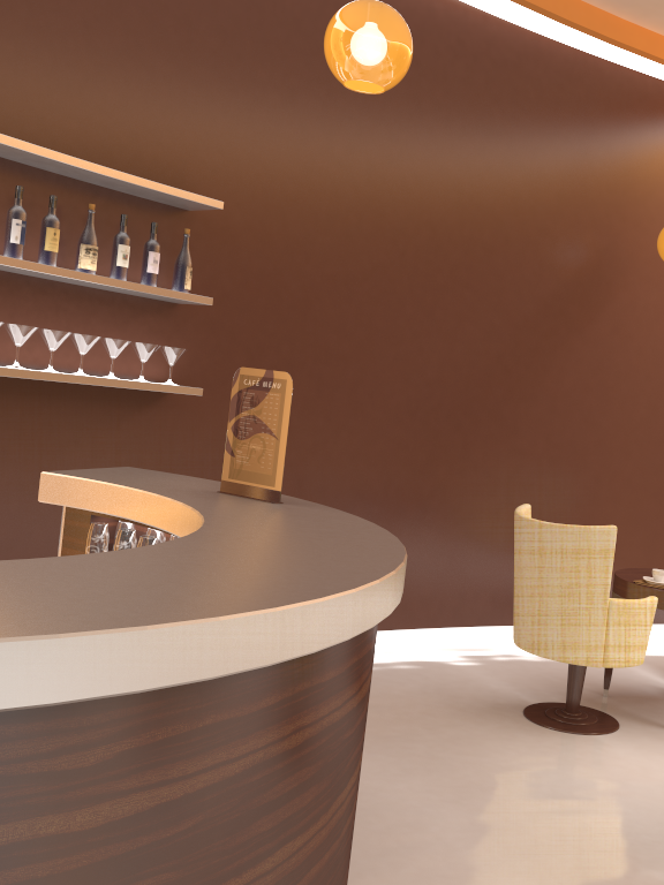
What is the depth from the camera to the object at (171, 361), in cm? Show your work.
Edges: (174, 346), (168, 384)
Actual span across the view ≈ 17.9 cm
Span in the image = sqrt((174 - 168)^2 + (384 - 346)^2) = 38 px
Focal length ≈ 1020 px
Distance from the camera = focal length * actual span / span in the image = 1020 * 17.9 / 38 = 480.5 cm
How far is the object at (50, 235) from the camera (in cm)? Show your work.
Edges: (54, 195), (47, 265)
Actual span across the view ≈ 28.8 cm
Span in the image = sqrt((54 - 47)^2 + (265 - 195)^2) = 70 px
Distance from the camera = focal length * actual span / span in the image = 1020 * 28.8 / 70 = 419.7 cm
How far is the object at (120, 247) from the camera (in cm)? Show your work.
Edges: (125, 214), (116, 278)
Actual span across the view ≈ 28.4 cm
Span in the image = sqrt((125 - 116)^2 + (278 - 214)^2) = 65 px
Distance from the camera = focal length * actual span / span in the image = 1020 * 28.4 / 65 = 445.7 cm
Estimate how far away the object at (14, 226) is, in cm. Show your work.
Edges: (18, 185), (13, 257)
Actual span across the view ≈ 28.7 cm
Span in the image = sqrt((18 - 13)^2 + (257 - 185)^2) = 72 px
Distance from the camera = focal length * actual span / span in the image = 1020 * 28.7 / 72 = 406.6 cm
